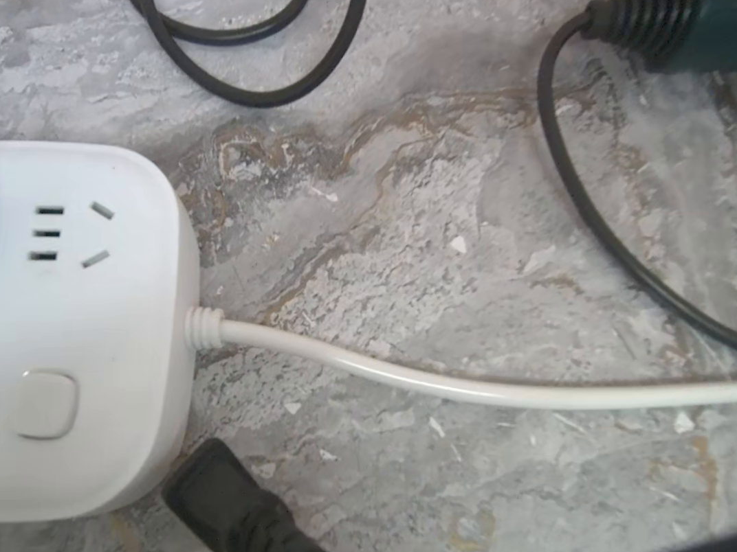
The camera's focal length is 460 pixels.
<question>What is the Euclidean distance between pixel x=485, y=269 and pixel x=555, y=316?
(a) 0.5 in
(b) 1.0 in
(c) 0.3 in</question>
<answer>(b) 1.0 in</answer>
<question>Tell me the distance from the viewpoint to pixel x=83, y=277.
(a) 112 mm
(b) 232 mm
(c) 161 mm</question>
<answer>(a) 112 mm</answer>
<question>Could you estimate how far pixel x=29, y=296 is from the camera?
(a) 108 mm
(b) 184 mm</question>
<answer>(a) 108 mm</answer>
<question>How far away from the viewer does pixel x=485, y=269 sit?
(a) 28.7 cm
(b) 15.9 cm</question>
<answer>(b) 15.9 cm</answer>
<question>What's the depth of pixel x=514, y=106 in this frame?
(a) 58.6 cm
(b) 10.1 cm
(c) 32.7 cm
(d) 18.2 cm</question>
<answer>(d) 18.2 cm</answer>
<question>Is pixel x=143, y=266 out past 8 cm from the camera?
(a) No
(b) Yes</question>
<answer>(b) Yes</answer>
